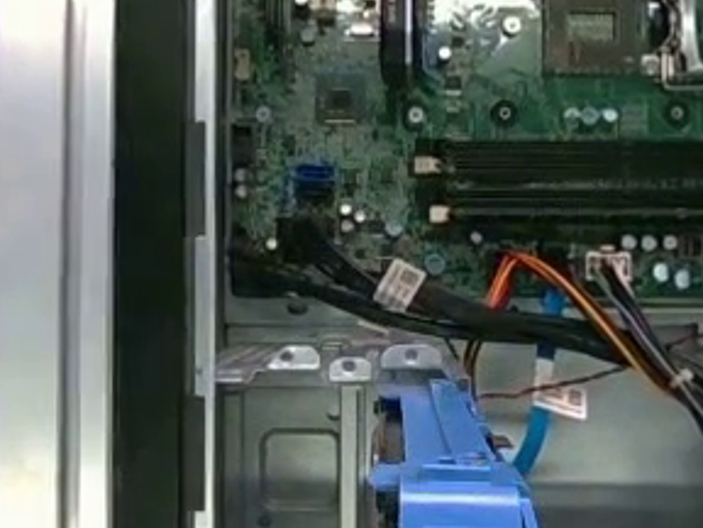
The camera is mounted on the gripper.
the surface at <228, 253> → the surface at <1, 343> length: 0.122 m
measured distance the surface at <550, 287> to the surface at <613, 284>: 0.025 m
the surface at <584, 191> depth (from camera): 0.409 m
